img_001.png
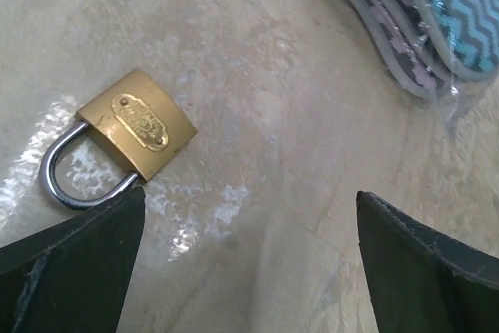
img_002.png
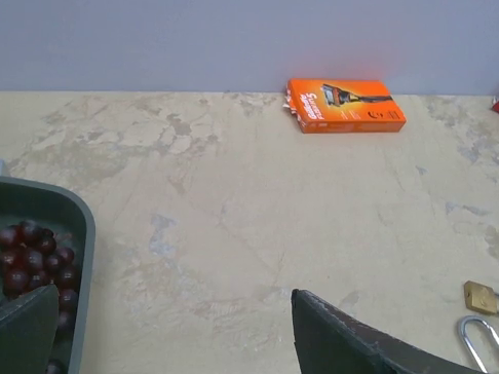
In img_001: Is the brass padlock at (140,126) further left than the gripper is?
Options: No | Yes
Yes
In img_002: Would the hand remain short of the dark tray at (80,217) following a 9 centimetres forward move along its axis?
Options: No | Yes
Yes
